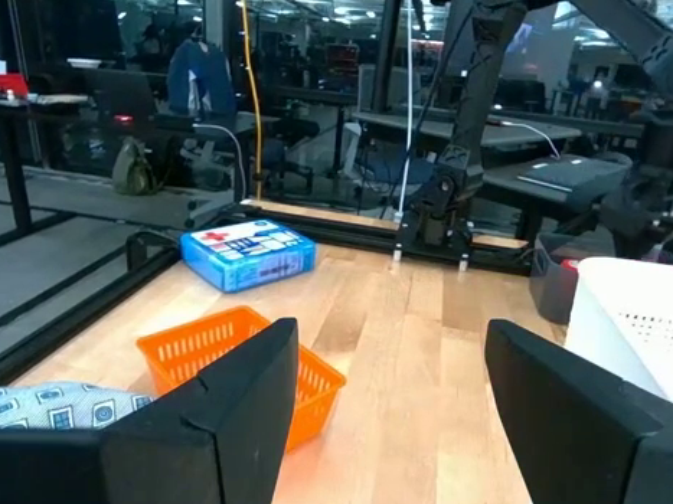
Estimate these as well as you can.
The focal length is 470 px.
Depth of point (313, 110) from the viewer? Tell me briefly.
The depth is 134.4 inches.
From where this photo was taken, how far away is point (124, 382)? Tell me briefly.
About 18.8 inches from the camera.
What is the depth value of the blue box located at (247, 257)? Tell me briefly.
It's about 26.7 inches away.
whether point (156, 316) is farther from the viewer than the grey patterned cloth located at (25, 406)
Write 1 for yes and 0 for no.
1
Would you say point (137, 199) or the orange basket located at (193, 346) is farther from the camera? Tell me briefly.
That's point (137, 199).
